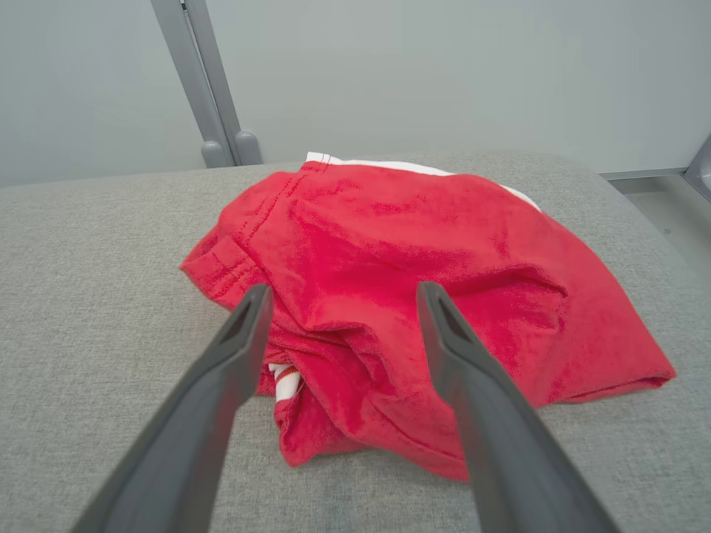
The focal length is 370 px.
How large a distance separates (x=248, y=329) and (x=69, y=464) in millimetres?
155

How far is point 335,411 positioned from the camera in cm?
13.9

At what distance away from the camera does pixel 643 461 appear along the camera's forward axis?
0.17 m

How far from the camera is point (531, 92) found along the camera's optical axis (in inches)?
23.92

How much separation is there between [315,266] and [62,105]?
25.33 inches

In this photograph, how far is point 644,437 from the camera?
176 millimetres

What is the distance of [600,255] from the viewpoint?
0.26m

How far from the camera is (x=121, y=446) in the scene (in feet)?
0.55

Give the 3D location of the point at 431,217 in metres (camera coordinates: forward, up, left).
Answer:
(0.181, 0.024, -0.037)

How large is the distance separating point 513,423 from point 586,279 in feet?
0.53

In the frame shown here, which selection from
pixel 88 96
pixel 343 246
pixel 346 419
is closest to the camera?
pixel 346 419

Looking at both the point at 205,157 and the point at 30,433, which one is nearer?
the point at 30,433

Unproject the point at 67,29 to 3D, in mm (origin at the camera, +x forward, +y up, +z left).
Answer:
(469, 334, 405)

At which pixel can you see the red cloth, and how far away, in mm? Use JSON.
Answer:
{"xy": [341, 295], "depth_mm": 159}

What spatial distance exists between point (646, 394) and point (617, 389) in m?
0.02

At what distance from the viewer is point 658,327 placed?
0.719 feet

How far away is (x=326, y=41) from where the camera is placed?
1.726 ft

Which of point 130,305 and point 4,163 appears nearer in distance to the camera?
point 130,305
